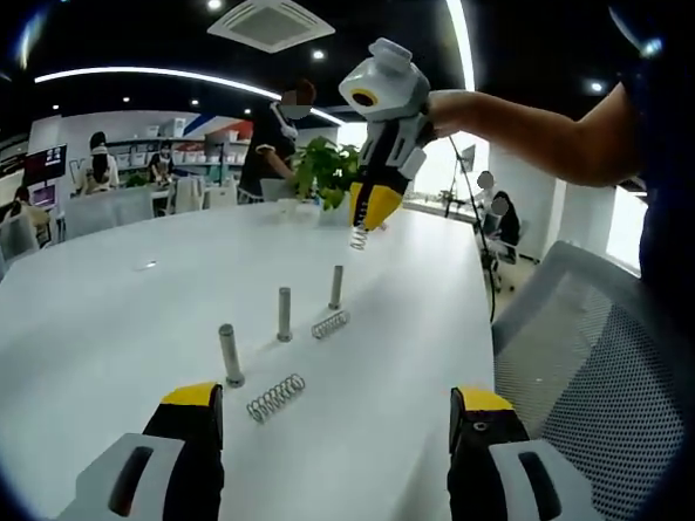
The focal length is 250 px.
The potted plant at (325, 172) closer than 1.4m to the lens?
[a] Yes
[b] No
[a]
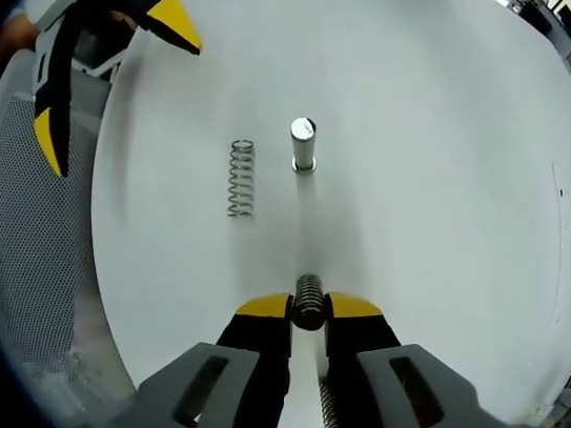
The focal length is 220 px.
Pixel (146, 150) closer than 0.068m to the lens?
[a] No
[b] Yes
[a]
